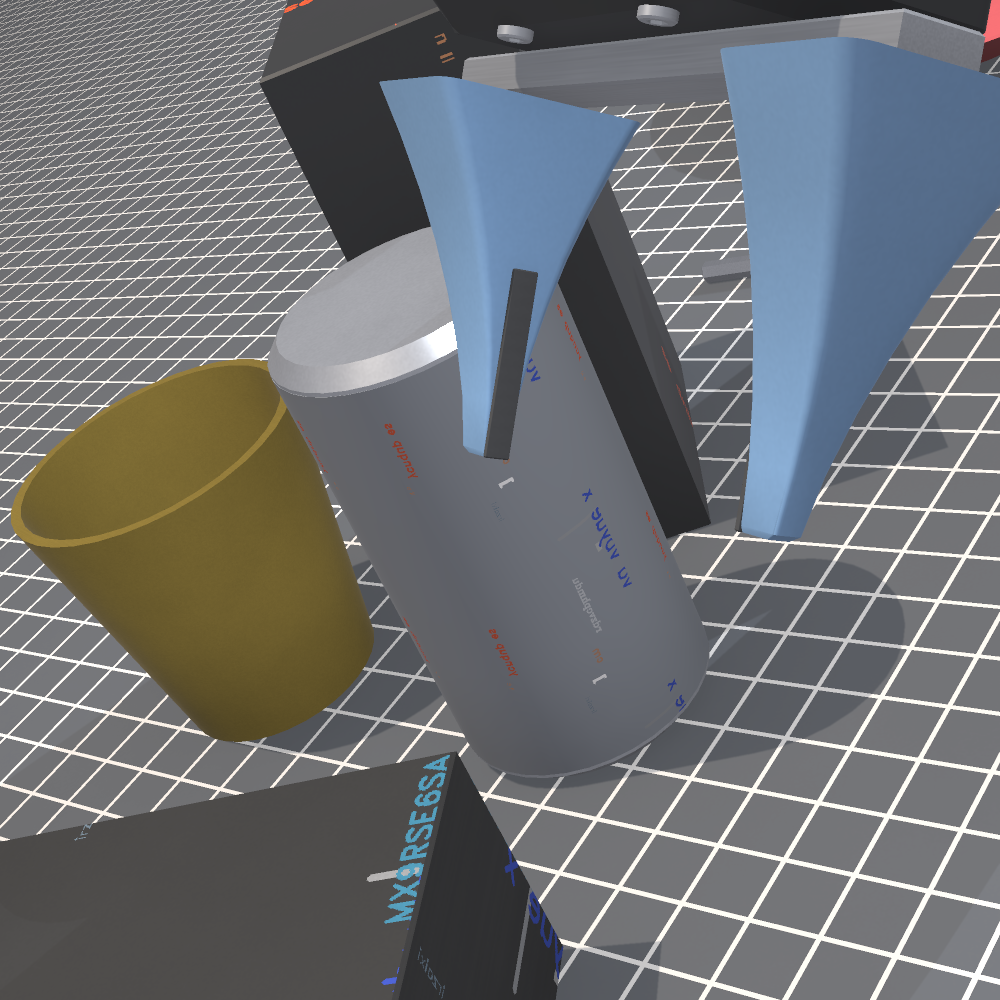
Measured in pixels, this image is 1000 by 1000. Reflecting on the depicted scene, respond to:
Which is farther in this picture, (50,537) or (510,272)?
(50,537)

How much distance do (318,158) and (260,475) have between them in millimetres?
81

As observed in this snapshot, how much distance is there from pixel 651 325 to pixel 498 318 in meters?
0.249

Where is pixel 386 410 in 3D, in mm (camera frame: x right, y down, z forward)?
(-23, -18, 358)

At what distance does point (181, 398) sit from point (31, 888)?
177mm

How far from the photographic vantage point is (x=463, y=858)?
334 millimetres

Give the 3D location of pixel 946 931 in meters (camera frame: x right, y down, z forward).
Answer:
(0.087, 0.084, 0.338)

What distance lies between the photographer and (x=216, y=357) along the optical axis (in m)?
0.714

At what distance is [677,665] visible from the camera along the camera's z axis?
1.350ft

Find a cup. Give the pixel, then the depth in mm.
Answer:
[213, 562], 441 mm

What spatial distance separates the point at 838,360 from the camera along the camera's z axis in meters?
0.194

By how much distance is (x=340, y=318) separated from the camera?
1.243ft

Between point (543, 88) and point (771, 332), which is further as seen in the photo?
point (543, 88)

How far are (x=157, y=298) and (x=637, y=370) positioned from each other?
0.399 metres

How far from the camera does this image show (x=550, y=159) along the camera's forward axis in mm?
259

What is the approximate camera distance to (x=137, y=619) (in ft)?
1.480

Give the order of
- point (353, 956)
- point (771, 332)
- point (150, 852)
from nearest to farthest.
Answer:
1. point (771, 332)
2. point (353, 956)
3. point (150, 852)

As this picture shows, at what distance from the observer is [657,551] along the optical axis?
0.406 meters
